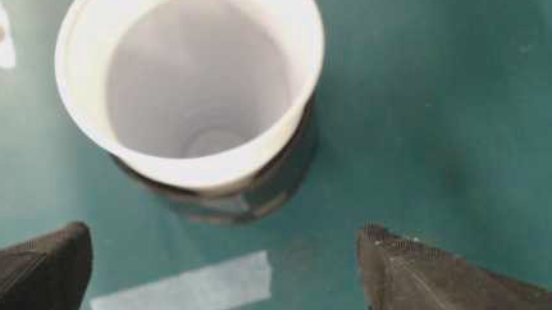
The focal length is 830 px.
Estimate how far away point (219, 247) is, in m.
0.318
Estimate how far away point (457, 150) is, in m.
0.314
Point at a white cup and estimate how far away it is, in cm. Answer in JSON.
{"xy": [191, 45], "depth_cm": 28.6}
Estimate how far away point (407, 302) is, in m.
0.125
